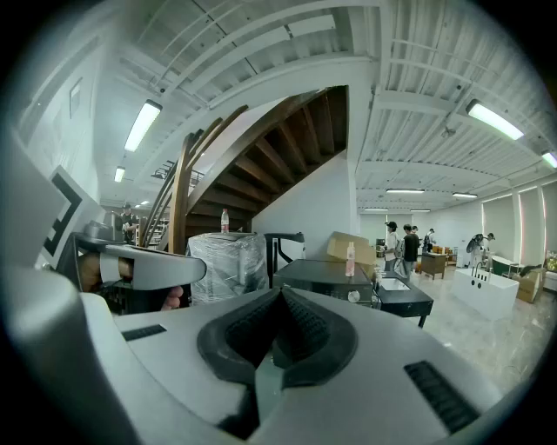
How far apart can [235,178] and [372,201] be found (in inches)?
175.70

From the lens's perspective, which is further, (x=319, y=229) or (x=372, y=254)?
(x=319, y=229)

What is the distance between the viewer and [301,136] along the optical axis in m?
1.397

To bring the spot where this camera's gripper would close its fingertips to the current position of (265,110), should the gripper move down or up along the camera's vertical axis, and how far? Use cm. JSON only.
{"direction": "up", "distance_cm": 122.9}

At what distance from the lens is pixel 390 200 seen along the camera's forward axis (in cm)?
372.5

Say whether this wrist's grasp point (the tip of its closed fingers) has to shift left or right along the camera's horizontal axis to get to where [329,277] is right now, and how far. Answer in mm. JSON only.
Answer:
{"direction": "right", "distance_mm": 296}

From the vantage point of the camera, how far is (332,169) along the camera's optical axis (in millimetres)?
2042

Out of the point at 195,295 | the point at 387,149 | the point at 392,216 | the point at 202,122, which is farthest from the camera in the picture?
the point at 392,216

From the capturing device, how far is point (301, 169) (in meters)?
1.983

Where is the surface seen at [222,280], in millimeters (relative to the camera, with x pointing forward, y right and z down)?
(947, -473, 446)

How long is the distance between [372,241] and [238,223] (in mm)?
4481

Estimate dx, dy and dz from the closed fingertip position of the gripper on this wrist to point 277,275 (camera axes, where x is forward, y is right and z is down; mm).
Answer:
(692, -23, 275)

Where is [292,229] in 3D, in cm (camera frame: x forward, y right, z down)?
(220.8, 18.5, 8.0)

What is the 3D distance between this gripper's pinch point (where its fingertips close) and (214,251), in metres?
1.048

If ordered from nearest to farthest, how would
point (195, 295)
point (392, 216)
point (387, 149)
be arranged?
point (195, 295), point (387, 149), point (392, 216)

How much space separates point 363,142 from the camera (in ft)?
4.968

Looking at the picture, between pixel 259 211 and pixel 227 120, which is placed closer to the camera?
pixel 227 120

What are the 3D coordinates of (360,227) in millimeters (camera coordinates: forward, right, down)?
(4409, 2894, 109)

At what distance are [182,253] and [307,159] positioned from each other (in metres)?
2.188

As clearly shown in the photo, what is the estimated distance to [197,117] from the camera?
110.9cm

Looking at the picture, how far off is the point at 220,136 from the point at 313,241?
2010 millimetres

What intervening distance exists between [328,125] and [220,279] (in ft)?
6.514

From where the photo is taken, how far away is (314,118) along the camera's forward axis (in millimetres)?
1239

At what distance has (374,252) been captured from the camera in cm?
129.3

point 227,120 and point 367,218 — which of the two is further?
point 367,218

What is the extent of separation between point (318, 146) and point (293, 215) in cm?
115.5

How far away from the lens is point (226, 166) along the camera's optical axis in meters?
1.149
